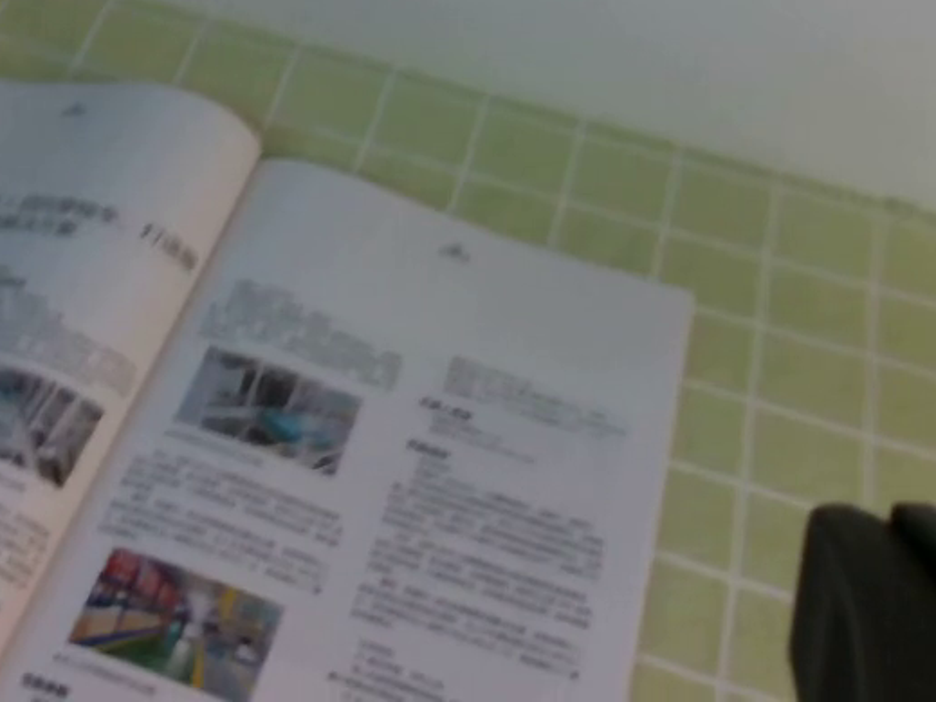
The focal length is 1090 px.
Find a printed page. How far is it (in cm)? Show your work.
Location: (379, 489)
Endpoints: (130, 428), (655, 523)
Apparent size = sqrt((655 - 130)**2 + (523 - 428)**2) = 534 px
Physical size ~ 20.3 cm
Distance from the camera = focal length * physical size / apparent size = 1090 * 20.3 / 534 = 41.4 cm
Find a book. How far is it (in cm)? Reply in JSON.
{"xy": [242, 426], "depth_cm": 42.0}
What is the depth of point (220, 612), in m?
0.379
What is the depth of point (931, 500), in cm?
43.4
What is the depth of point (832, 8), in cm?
45.4
